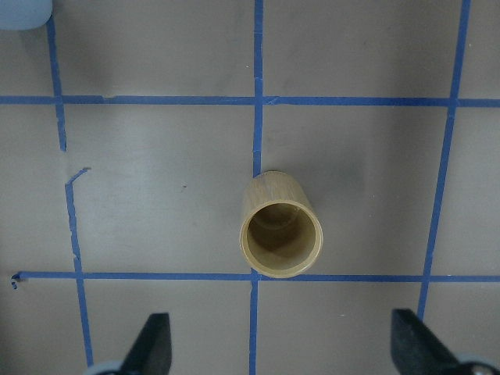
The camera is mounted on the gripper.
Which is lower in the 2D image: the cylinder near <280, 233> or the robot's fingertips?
The robot's fingertips.
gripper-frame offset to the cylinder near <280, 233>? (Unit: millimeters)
Right by 23 millimeters / down by 28 millimeters / forward by 296 millimeters.
